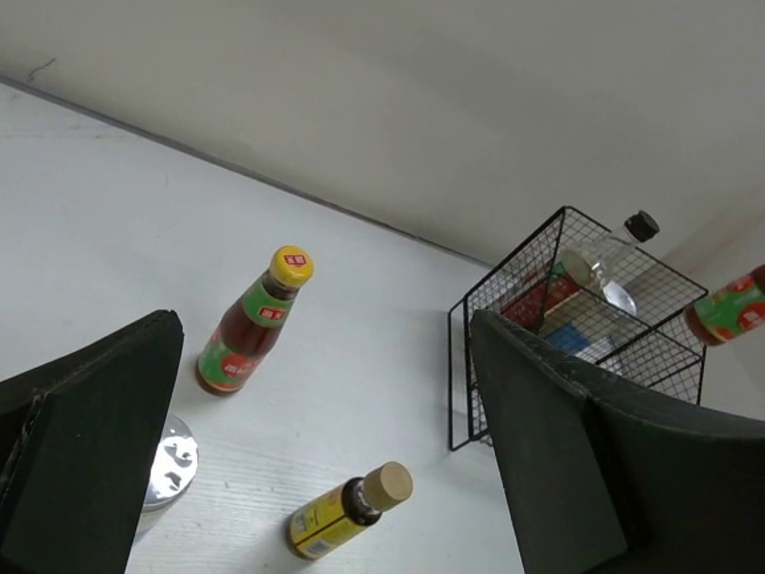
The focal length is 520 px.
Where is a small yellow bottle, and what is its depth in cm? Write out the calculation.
Pixel: (334, 517)
Endpoints: (336, 489), (362, 530)
Size in pixels = sqrt((362 - 336)^2 + (530 - 489)^2) = 49 px
True size ≈ 3.5 cm
Depth = focal length * true size / size in pixels = 520 * 3.5 / 49 = 37.1 cm
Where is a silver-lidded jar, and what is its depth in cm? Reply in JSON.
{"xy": [175, 462], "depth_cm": 29.9}
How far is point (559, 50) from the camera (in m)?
0.637
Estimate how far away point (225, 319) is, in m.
0.442
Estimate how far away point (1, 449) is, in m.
0.071
